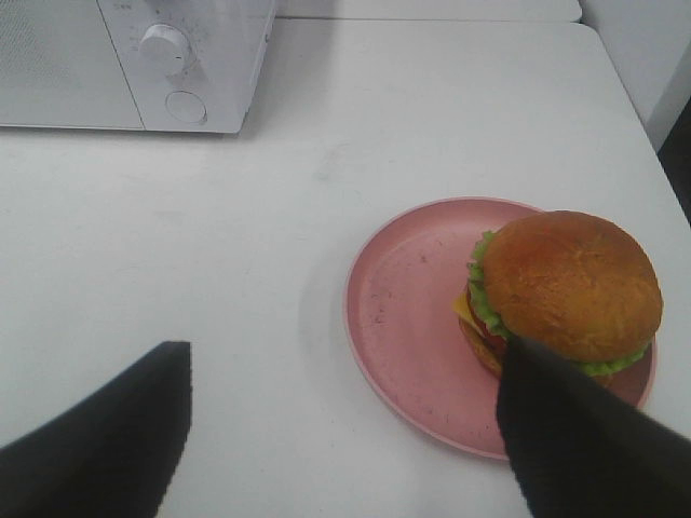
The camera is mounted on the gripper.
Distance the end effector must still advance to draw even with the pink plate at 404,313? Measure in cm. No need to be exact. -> 26 centimetres
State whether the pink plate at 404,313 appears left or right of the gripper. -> Right
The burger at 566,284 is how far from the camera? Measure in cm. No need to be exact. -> 30 centimetres
